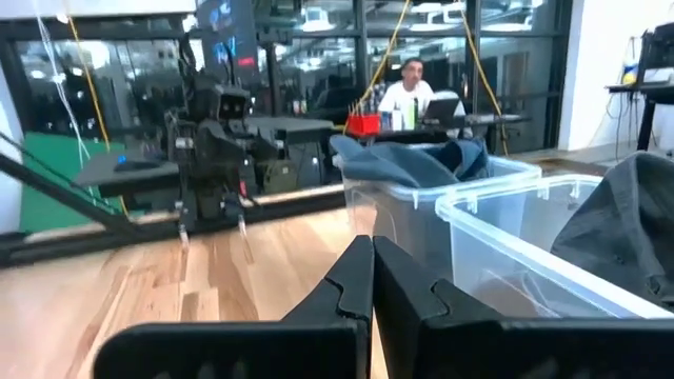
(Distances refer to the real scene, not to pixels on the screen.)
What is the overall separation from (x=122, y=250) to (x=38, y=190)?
16.3 cm

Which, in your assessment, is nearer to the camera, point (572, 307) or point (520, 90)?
point (572, 307)

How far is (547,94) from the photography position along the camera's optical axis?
15.938 ft

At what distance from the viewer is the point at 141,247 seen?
62.4 cm

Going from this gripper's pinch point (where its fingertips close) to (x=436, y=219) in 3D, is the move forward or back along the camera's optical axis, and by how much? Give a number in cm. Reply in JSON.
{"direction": "forward", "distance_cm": 24.3}

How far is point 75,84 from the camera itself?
3.154m

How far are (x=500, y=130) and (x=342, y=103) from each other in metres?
1.740

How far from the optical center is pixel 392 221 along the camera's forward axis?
401 mm

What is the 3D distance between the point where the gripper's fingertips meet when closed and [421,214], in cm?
24.7

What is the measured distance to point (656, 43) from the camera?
2.673 m

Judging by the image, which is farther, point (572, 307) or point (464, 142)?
point (464, 142)

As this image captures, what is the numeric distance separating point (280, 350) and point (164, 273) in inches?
22.62

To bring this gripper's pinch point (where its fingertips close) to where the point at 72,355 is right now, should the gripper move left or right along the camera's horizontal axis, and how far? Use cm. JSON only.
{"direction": "left", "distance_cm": 30.2}

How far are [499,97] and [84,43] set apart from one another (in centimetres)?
479.8

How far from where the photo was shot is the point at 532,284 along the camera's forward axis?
21.5cm

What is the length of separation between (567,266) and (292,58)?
153.90 inches

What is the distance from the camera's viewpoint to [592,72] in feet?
14.631

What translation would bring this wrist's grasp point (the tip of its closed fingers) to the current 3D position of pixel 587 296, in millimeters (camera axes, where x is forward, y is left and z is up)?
(64, -115, -37)

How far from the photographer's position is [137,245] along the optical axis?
2.084 feet

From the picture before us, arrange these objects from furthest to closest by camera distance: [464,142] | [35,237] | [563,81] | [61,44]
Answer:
[563,81]
[61,44]
[35,237]
[464,142]

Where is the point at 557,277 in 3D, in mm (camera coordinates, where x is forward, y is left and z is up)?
(188, -120, -49)

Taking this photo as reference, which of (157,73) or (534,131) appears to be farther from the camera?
(534,131)

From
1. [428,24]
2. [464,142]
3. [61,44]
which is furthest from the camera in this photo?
[428,24]

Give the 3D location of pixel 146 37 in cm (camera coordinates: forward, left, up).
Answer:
(324.2, 188.4, 146.5)

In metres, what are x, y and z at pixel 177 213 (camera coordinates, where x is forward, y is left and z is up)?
(0.791, 0.386, -0.055)

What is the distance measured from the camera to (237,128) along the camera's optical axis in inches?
20.55

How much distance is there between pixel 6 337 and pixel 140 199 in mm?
641
